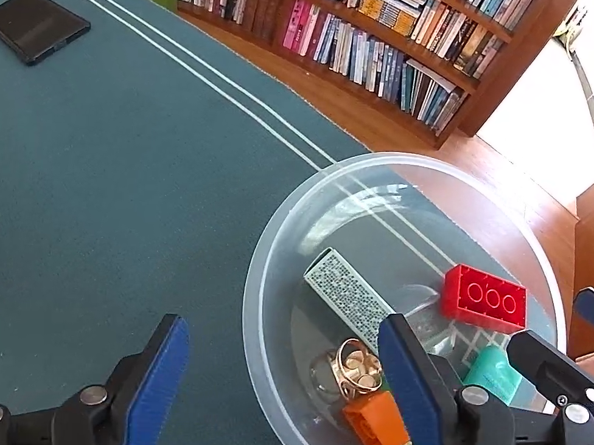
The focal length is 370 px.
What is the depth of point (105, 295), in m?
0.197
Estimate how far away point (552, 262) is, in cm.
128.3
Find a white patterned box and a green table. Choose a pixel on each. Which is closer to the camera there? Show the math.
White patterned box: pixel (345, 297), depth: about 19.9 cm
Green table: pixel (92, 160), depth: about 23.8 cm
Depths: 19.9 < 23.8
Closer to the camera: white patterned box
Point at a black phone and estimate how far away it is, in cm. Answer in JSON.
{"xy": [36, 25], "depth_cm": 28.9}
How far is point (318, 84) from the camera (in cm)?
145.3
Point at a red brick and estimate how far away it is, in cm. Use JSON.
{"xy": [485, 304], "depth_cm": 21.5}
